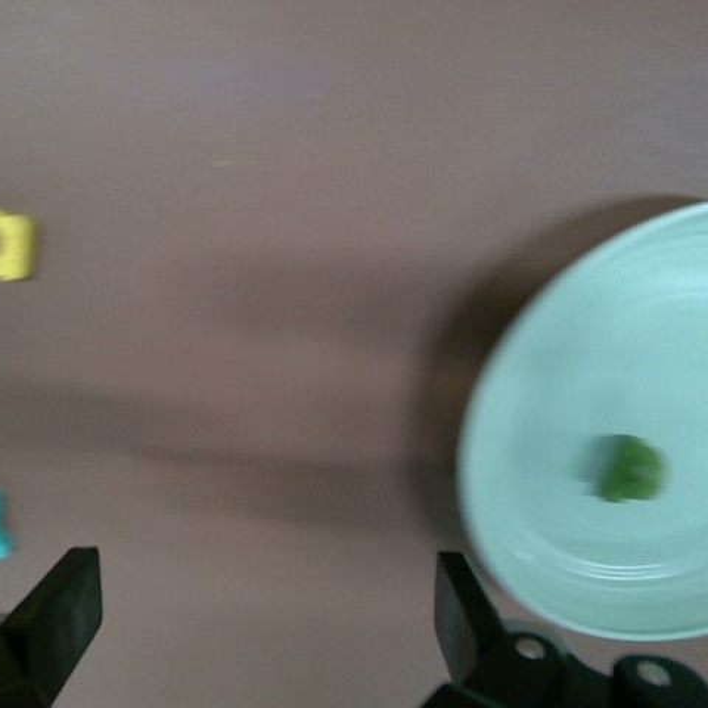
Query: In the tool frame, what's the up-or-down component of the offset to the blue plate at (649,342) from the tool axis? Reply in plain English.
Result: Viewed through the wrist-mounted camera, the blue plate is displaced vertically from the gripper's boresight by 2.2 inches up.
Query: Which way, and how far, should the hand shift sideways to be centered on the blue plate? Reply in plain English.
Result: Compared with the fingertips, the blue plate sits off to the side by 6.0 inches to the right.
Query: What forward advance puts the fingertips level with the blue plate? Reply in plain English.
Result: The forward offset of the blue plate from the gripper's fingertips along the tool axis is 3.1 inches.
